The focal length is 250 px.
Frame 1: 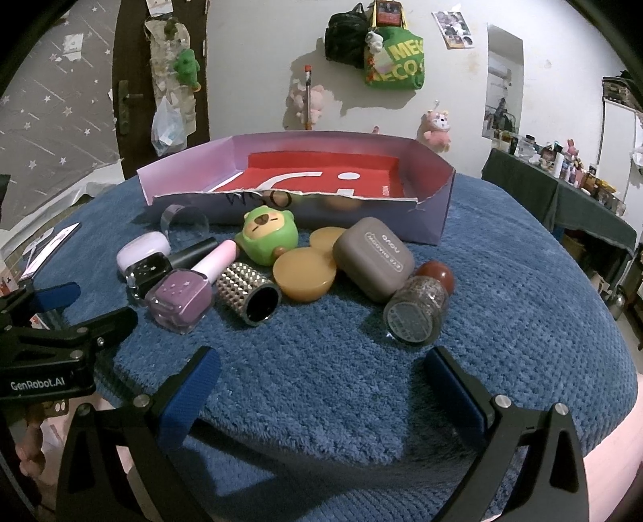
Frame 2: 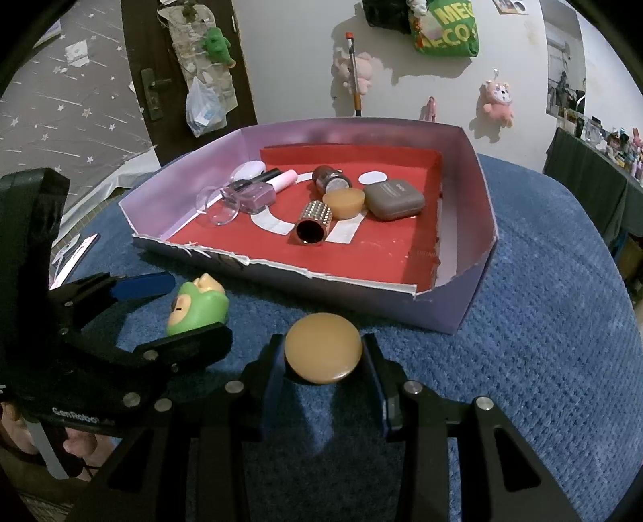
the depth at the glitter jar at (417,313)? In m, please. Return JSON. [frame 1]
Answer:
{"value_m": 0.108}
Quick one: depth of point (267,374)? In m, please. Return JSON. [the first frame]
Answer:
{"value_m": 0.108}
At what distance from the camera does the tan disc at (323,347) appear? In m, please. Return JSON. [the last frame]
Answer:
{"value_m": 0.112}
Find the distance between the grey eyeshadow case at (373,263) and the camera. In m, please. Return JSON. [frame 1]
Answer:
{"value_m": 0.136}
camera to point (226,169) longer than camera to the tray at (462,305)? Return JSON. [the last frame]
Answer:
{"value": true}
